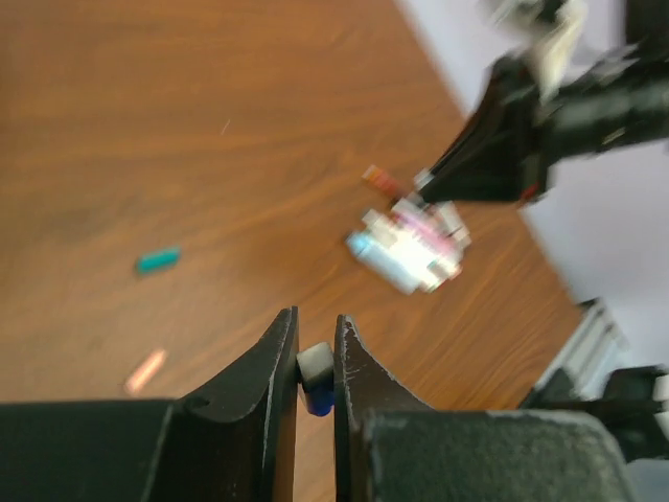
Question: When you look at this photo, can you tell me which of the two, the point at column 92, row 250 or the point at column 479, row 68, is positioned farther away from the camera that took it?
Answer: The point at column 479, row 68

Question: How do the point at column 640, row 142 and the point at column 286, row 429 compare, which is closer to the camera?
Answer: The point at column 286, row 429

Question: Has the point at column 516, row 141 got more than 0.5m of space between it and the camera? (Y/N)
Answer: N

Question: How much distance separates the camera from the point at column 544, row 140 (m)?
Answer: 0.279m

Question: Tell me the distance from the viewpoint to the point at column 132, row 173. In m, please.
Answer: 0.343m

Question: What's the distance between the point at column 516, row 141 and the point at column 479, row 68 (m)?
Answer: 0.501m

